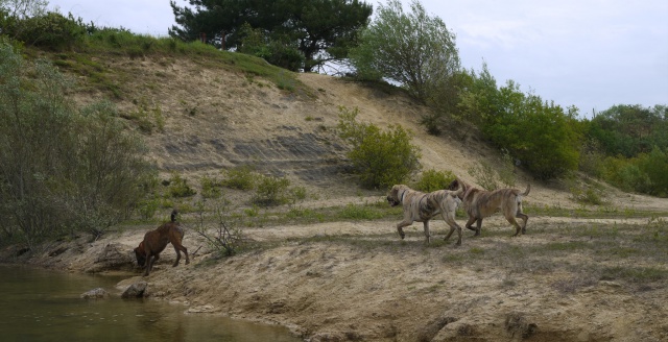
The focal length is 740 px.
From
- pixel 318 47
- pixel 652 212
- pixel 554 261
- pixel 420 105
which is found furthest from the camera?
pixel 318 47

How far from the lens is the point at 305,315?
35.1 ft

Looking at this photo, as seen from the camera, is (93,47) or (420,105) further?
(420,105)

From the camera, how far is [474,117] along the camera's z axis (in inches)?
1608

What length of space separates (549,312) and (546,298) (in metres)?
0.36

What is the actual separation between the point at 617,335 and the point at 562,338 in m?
0.58

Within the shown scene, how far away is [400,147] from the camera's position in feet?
103

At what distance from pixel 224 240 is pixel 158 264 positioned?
220 cm

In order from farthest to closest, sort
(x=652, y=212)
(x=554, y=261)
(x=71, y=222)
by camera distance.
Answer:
(x=652, y=212) > (x=71, y=222) > (x=554, y=261)

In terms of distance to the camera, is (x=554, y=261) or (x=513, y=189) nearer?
(x=554, y=261)

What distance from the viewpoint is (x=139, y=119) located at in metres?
31.4

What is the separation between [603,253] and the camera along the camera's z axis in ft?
34.2

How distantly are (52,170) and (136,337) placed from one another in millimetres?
11434

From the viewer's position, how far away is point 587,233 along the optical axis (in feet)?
42.8

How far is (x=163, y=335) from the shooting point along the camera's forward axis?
33.8 ft

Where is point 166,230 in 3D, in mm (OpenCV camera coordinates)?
(-3363, 1205, 14758)

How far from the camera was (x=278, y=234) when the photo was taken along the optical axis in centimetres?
1711

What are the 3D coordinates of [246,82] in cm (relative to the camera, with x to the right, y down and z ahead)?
(-459, -464, 3869)

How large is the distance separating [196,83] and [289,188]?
10283 millimetres

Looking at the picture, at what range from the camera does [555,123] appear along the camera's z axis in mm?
37656

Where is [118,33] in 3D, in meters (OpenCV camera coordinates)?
(-11.20, -7.13, 38.22)

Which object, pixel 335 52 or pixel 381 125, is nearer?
pixel 381 125

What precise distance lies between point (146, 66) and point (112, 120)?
1595 cm
